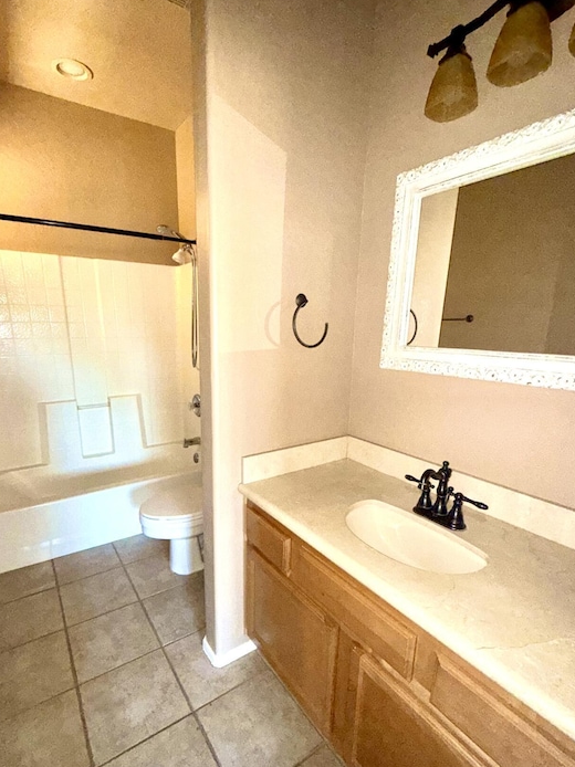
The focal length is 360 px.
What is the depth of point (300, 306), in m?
1.367
